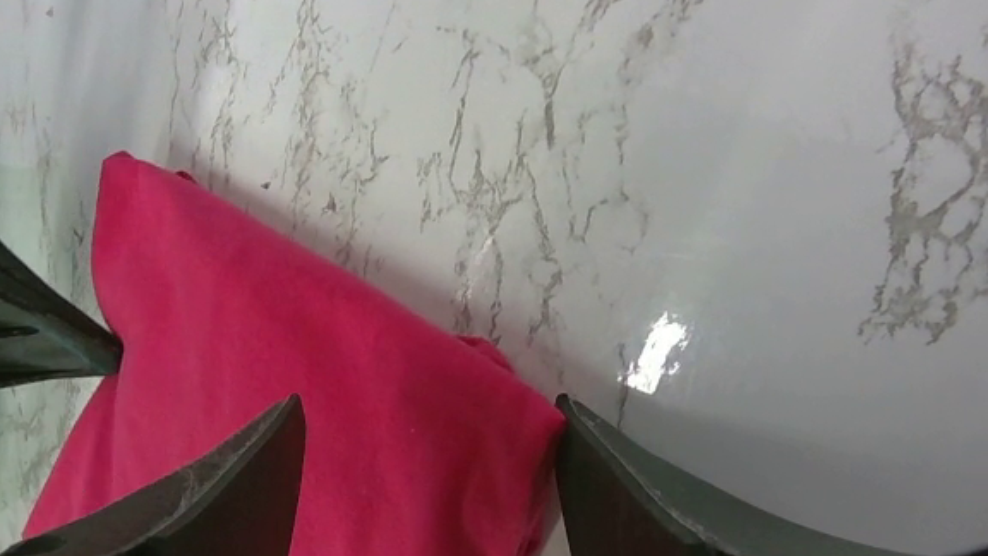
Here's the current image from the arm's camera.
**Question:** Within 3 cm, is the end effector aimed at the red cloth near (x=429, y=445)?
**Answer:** yes

